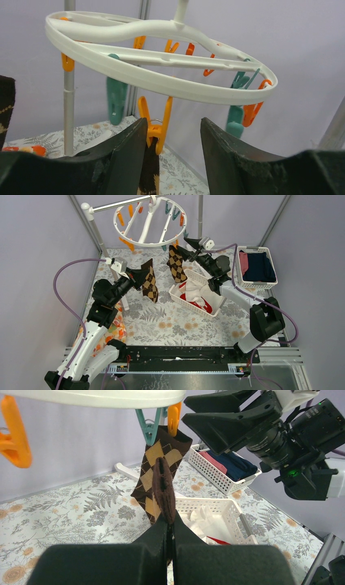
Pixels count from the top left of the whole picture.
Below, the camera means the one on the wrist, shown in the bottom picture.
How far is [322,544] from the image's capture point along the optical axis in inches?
25.78

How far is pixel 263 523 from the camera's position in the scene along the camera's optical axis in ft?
2.213

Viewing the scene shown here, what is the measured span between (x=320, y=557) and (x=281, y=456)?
0.542 m

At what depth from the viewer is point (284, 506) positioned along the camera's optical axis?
798 millimetres

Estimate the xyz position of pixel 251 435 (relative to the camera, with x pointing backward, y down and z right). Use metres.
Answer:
(-0.241, -0.074, 0.108)

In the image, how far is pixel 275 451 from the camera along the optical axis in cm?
28.4

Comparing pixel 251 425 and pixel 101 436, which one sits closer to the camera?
pixel 251 425

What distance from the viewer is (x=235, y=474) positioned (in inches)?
30.91

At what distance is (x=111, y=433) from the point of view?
63.5 cm

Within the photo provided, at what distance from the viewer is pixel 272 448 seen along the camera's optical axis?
280mm

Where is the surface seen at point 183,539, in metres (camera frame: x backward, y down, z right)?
(-0.084, 0.024, 0.005)

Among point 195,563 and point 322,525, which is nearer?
point 195,563

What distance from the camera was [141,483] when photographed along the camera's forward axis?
35.9cm

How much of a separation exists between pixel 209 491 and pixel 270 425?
0.530 m

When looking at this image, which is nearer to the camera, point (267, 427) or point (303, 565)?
point (267, 427)

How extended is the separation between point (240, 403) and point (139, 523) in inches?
17.20

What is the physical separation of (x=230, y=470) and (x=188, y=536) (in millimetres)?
758

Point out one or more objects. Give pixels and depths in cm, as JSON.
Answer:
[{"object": "held sock", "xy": [163, 487], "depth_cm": 11.6}]
